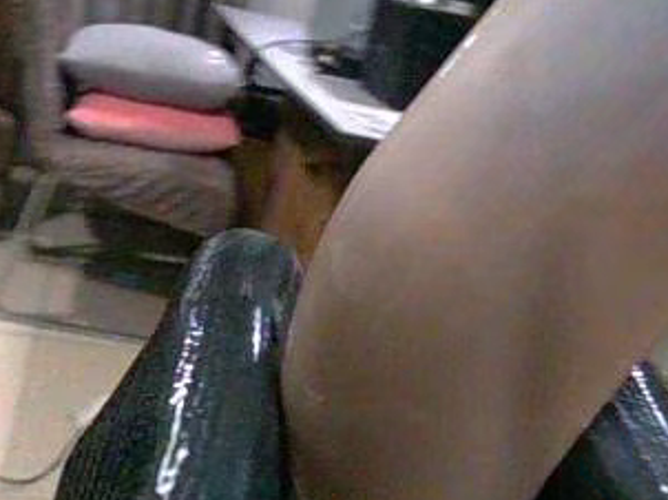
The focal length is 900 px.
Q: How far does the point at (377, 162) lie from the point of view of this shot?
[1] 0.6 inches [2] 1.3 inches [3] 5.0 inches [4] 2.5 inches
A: 4
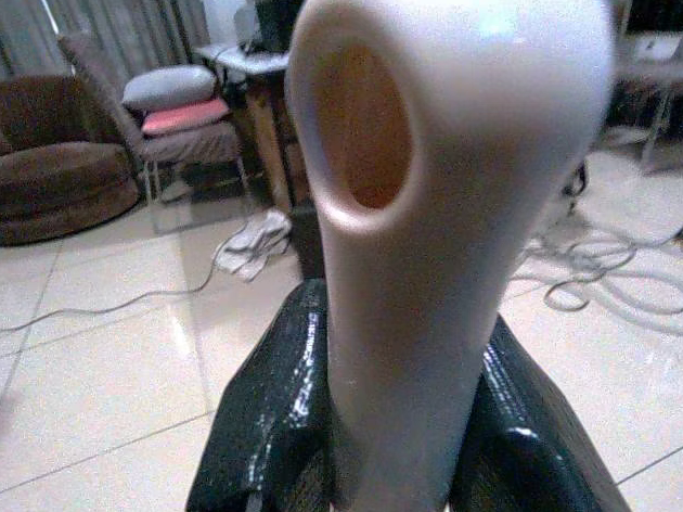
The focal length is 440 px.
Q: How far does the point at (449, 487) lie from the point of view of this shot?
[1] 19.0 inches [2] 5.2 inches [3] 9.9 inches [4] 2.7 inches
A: 4
